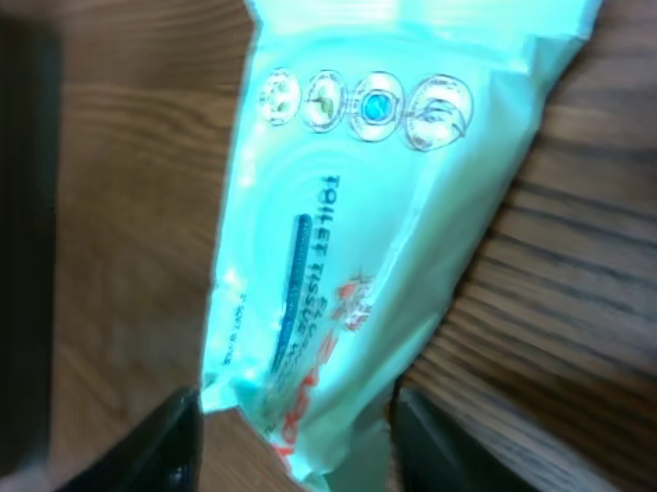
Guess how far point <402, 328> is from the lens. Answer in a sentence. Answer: Point <402, 328> appears at a camera distance of 98 millimetres.
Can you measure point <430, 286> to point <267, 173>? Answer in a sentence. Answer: Measured in 3D, the distance from point <430, 286> to point <267, 173> is 51 millimetres.
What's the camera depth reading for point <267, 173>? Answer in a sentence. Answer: In camera coordinates, point <267, 173> has a depth of 118 millimetres.
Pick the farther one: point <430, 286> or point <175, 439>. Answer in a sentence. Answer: Seen from the camera, of point <430, 286> and point <175, 439> the further one is point <430, 286>.
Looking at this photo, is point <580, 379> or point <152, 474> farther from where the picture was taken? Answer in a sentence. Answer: Of point <580, 379> and point <152, 474>, the one sitting further away is point <580, 379>.
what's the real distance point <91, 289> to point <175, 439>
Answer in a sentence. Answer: Point <91, 289> and point <175, 439> sit about 212 millimetres from each other.
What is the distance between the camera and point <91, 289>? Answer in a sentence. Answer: The camera is separated from point <91, 289> by 255 millimetres.
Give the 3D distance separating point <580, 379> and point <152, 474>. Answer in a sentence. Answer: The 3D distance between point <580, 379> and point <152, 474> comes to 85 millimetres.
